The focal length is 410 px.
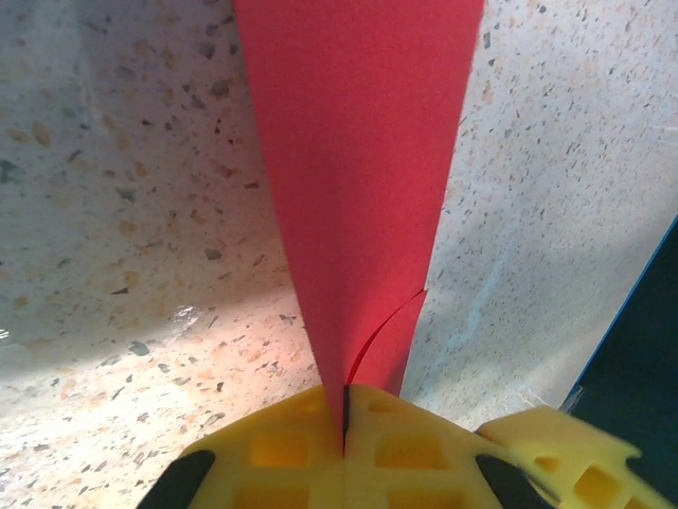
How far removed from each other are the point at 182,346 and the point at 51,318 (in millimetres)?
30

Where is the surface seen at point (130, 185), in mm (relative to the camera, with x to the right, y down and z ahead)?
(-38, -12, 74)

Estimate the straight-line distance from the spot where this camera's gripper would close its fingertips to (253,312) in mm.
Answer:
34

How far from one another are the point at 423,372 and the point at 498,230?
0.251 feet

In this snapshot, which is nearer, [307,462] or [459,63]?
[307,462]

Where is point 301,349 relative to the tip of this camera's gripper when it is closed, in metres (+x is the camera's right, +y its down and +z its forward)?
(-0.013, -0.004, 0.037)

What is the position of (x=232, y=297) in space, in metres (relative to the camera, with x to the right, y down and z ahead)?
(-0.026, 0.011, 0.102)

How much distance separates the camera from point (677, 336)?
548mm

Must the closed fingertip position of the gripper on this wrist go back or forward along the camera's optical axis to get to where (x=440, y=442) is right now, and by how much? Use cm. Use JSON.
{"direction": "back", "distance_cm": 2.7}

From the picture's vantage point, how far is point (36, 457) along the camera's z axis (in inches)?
3.44

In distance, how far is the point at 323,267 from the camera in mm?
110

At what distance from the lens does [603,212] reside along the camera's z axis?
0.902 feet

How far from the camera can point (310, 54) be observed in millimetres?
79

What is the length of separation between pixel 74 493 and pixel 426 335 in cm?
13.5

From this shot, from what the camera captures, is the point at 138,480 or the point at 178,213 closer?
the point at 178,213

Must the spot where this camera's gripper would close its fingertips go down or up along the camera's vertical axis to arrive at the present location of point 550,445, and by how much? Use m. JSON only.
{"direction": "down", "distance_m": 0.023}

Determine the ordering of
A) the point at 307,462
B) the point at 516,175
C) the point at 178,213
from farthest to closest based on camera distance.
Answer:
the point at 516,175 > the point at 178,213 > the point at 307,462

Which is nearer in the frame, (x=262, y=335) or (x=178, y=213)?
(x=178, y=213)

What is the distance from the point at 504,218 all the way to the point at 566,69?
62 mm

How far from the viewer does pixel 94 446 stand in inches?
3.77

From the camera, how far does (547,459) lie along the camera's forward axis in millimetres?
121

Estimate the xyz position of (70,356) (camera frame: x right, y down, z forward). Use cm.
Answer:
(-5.4, 2.1, 8.2)

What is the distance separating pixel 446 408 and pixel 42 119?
24.6cm

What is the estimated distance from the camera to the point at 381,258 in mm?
125

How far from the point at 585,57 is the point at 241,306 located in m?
0.16

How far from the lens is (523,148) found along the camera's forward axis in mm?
163

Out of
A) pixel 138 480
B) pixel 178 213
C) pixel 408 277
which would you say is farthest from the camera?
pixel 408 277
